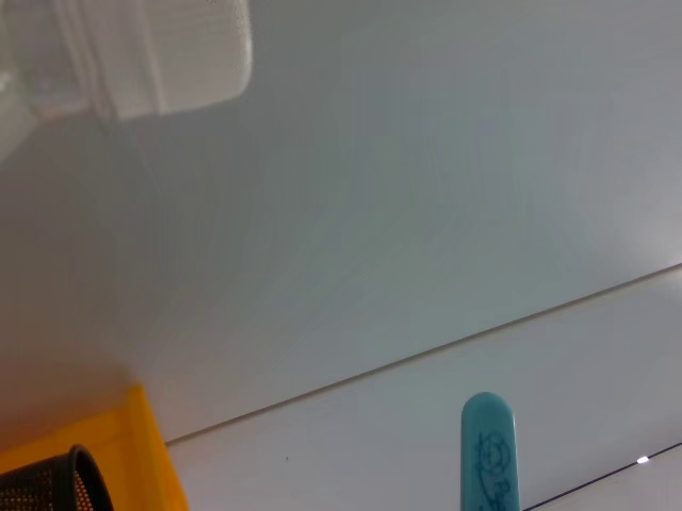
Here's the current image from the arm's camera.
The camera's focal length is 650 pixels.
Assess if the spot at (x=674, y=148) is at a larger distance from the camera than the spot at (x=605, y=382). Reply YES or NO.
NO
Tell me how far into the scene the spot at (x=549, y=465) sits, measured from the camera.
78.7 cm
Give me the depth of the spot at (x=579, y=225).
52.5 cm
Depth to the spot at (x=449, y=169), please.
43.9 cm
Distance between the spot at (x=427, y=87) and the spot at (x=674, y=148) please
24.0 cm
